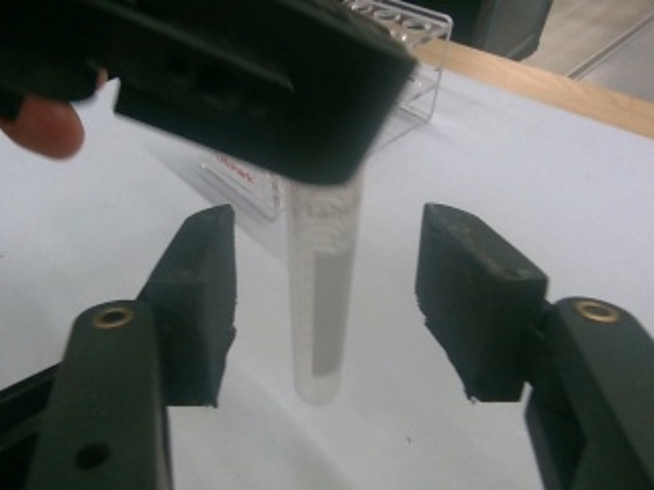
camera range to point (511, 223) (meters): 0.263
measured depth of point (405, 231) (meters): 0.257
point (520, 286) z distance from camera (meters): 0.077
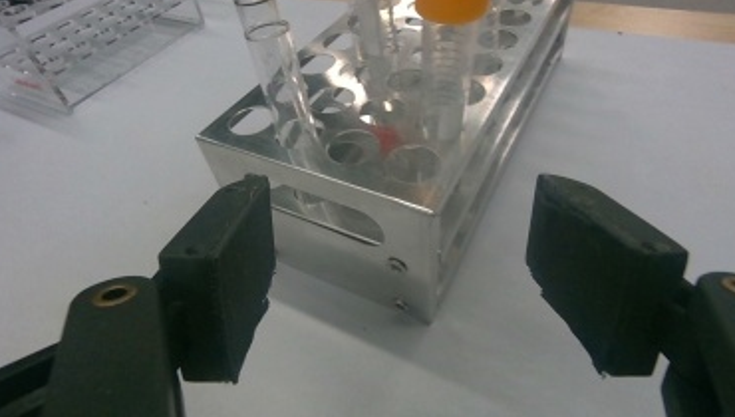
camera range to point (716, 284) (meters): 0.066
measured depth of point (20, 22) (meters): 0.286
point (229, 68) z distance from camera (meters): 0.356
